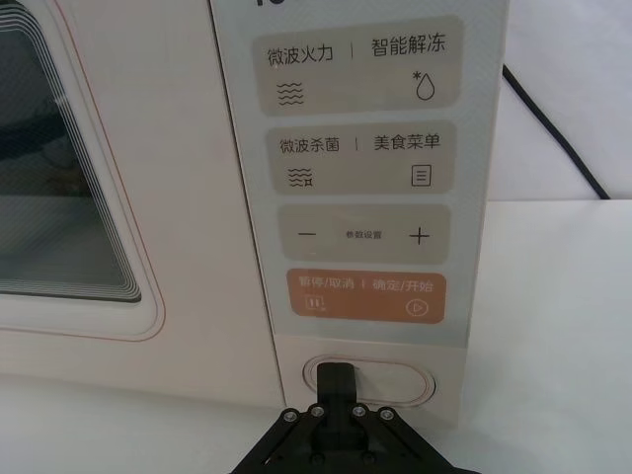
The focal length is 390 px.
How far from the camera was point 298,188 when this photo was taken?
128 mm

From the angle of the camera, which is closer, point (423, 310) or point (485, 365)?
point (423, 310)

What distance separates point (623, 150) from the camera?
34.6 cm

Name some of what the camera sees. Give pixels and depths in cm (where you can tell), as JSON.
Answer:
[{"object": "black cable", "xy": [553, 128]}, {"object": "wide oval button", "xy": [395, 384], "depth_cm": 16.4}, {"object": "orange key", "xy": [363, 295], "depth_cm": 14.4}]

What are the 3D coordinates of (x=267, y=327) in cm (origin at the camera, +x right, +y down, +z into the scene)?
(-2.0, 3.7, 16.3)

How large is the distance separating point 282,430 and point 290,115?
0.345 ft

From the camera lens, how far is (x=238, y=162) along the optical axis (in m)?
0.129

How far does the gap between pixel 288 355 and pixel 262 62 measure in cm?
11.6

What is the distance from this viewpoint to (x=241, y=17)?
10.6 cm

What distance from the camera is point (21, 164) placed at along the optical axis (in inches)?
6.14

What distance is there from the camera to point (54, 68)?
0.128m

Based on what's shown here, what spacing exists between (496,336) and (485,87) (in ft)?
0.589

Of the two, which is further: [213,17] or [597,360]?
[597,360]

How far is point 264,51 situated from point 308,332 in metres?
0.104

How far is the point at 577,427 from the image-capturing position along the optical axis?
7.14 inches

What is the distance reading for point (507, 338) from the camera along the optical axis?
234 mm

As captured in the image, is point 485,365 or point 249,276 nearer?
point 249,276

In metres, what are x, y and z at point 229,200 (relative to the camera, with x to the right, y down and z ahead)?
(-0.030, -0.014, 0.137)
